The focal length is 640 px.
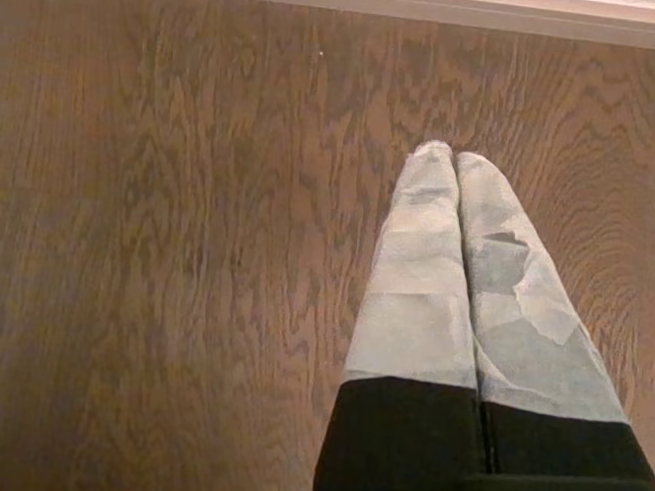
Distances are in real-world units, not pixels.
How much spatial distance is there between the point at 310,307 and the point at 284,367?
0.205 ft

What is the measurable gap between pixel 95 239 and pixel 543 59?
0.484 meters

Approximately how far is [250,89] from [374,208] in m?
0.175

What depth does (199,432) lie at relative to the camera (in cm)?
63.4

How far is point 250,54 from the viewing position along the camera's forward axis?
2.125ft

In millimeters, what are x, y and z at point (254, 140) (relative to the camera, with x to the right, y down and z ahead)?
(-71, -106, 643)

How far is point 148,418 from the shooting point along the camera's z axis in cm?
63.8

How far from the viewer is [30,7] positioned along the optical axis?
2.188 feet

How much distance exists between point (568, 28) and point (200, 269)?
17.29 inches

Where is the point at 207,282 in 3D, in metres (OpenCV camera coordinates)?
(-0.115, 0.035, 0.640)

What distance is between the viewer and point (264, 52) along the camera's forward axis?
2.122 ft

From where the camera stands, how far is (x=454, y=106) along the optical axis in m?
0.630

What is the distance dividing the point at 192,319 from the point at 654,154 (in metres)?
0.492

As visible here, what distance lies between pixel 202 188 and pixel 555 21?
389 mm

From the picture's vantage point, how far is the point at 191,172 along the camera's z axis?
647 millimetres

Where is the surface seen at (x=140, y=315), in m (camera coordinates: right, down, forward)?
(-0.179, 0.067, 0.644)

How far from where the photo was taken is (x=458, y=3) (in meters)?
0.599

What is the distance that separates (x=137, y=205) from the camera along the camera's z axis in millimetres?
649
